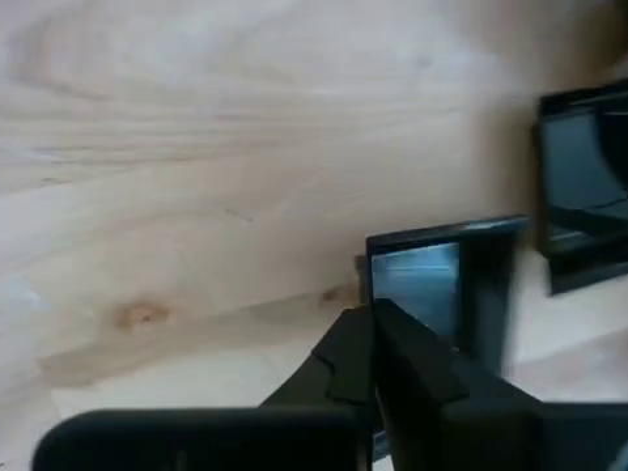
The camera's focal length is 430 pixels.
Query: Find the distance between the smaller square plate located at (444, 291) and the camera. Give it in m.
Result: 0.133
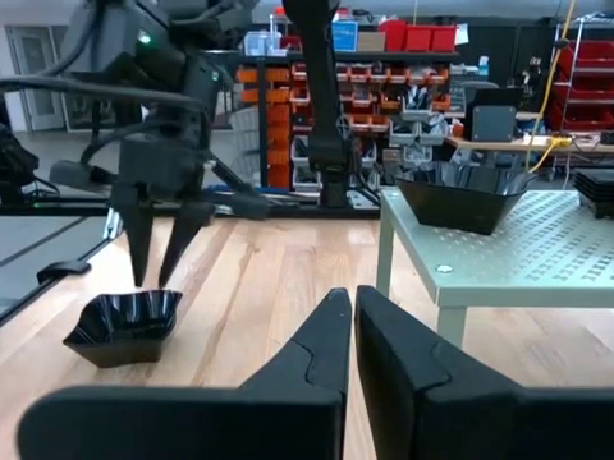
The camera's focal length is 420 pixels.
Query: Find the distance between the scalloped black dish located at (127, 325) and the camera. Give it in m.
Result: 0.401
